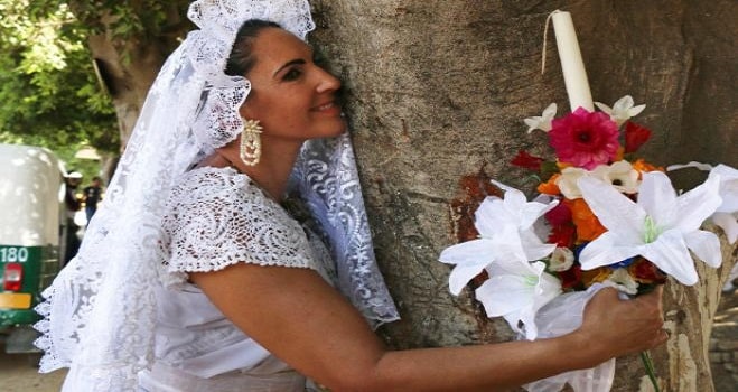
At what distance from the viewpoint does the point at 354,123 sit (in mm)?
2467

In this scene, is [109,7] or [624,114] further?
[109,7]

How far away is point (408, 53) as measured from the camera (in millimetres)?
2275

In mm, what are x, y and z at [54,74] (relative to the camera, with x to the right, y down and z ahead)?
(-4947, -1910, 15102)

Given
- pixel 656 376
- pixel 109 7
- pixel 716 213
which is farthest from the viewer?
pixel 109 7

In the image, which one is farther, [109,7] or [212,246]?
[109,7]

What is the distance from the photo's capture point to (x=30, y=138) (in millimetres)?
19453

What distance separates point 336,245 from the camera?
256 cm

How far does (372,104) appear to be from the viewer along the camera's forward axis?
240 centimetres

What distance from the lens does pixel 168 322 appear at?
2.46 metres

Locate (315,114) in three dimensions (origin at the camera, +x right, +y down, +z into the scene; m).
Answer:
(-0.14, -0.20, 2.41)

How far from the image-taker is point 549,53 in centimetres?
220

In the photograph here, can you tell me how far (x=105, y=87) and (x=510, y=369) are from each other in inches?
304

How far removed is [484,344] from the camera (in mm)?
2236

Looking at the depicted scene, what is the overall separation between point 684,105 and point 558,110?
0.40 meters

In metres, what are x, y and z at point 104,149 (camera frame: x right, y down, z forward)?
(-5.22, -0.92, 18.98)

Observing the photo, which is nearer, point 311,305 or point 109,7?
point 311,305

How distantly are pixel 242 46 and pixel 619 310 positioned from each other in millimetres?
1134

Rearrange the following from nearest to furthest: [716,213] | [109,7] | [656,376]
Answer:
[716,213], [656,376], [109,7]

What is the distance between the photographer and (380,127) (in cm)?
239

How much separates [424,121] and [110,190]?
2.84 feet

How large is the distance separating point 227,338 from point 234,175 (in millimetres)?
425

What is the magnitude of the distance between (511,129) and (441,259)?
37 centimetres
